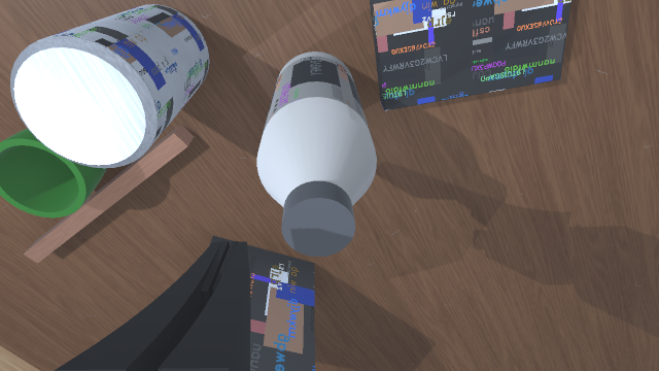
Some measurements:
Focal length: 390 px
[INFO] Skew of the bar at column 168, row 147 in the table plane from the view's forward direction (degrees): 57
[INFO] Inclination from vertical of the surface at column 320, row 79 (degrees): 0
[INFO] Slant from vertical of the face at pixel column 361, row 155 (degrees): 28
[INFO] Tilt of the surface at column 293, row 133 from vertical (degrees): 28
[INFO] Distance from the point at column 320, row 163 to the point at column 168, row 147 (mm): 185
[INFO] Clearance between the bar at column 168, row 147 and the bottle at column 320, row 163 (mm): 77
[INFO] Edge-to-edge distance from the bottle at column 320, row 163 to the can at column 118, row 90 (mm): 51
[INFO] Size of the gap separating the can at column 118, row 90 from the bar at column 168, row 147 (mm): 23
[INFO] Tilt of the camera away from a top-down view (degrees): 31
